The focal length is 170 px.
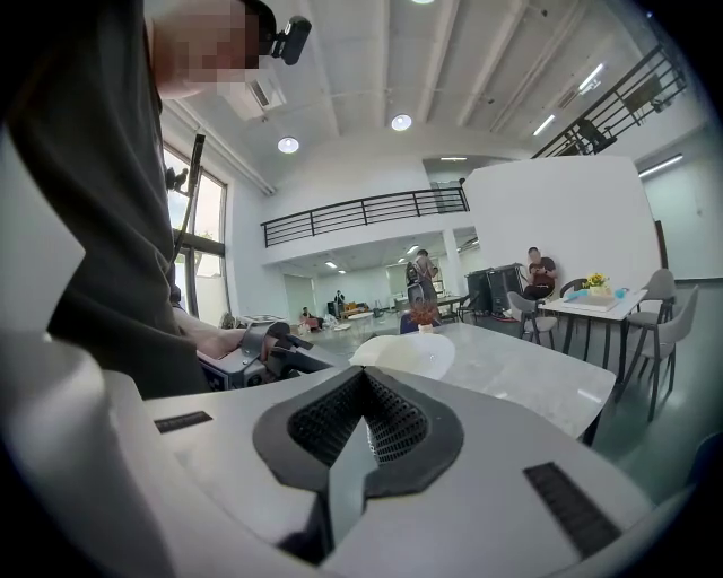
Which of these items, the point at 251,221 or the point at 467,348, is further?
the point at 251,221

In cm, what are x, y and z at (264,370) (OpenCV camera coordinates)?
(-10.8, 9.5, 16.0)

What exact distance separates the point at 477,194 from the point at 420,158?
2056mm

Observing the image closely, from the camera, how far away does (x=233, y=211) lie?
3.440 meters

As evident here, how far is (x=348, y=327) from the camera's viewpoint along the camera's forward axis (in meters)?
3.267

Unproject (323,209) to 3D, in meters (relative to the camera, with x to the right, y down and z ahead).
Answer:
(-1.134, -2.114, 4.535)

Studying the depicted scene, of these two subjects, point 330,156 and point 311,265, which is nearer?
point 330,156

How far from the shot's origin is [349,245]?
4.464 meters

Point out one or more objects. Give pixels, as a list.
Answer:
- table [530,378]
- plate [408,353]

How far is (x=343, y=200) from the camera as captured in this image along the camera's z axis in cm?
450.5

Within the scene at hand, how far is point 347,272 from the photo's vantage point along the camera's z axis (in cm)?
715.5

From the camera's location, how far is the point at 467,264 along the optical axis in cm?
576.0

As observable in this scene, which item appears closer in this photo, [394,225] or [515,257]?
[515,257]

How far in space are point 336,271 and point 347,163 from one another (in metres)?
4.034

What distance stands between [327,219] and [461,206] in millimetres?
3989

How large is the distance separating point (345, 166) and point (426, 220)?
288.5 cm

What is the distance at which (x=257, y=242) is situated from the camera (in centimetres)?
430.9

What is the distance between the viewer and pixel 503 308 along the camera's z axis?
2742mm
